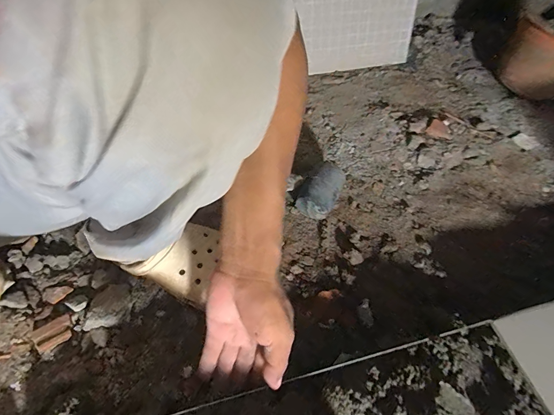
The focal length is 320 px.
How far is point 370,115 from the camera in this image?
710 millimetres

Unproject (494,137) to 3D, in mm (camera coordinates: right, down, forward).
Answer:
(464, -150, 688)

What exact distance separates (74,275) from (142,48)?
46.0 cm

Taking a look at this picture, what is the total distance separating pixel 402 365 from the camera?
369mm

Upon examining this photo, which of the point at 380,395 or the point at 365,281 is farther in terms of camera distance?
the point at 365,281

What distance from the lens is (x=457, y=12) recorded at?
92.4 cm

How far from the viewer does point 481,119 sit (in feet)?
2.36

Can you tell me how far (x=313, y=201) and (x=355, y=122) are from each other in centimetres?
28.3

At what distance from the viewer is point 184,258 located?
0.44 meters

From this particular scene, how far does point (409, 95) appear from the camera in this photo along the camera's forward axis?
2.504ft

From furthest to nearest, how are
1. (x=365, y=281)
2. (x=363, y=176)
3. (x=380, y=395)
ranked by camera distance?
(x=363, y=176) > (x=365, y=281) > (x=380, y=395)

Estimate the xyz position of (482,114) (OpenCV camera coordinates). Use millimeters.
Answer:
(465, -210, 729)

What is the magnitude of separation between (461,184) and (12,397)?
75.5 centimetres

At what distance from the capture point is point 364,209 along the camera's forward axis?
1.878ft

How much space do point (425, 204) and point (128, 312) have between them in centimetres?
51.7

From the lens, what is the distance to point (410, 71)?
81.2 centimetres

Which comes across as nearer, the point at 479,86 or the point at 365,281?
the point at 365,281

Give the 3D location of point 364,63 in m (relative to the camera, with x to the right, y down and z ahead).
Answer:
(0.223, -0.367, 0.824)

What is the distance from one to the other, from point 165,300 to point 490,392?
0.42 metres

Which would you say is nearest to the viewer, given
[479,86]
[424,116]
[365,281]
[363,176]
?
[365,281]

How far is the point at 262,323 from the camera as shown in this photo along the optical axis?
28.9 cm

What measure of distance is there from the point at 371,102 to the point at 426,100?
0.446ft

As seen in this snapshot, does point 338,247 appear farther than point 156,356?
Yes
